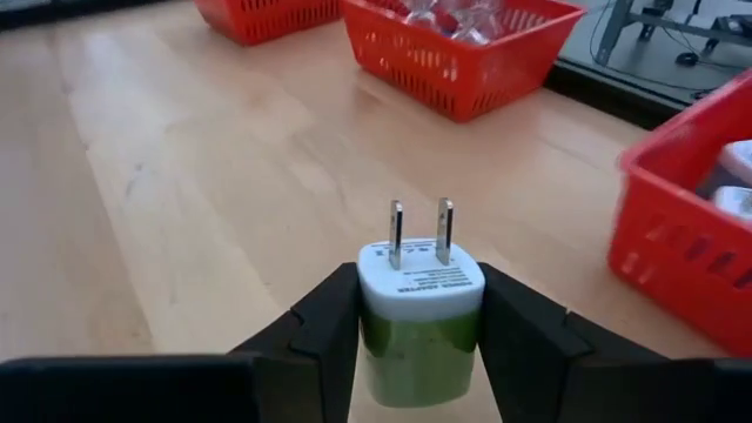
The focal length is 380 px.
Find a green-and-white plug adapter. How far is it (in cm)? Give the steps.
Location: (421, 276)
Edge pixels: (365, 306), (481, 298)
Size in pixels = sqrt((481 - 365)^2 + (306 - 298)^2) = 116 px
Actual size ≈ 2.7 cm
Depth = focal length * actual size / size in pixels = 380 * 2.7 / 116 = 8.8 cm
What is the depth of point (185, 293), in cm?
16.3
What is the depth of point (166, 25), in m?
0.42
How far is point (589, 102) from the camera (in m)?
0.27
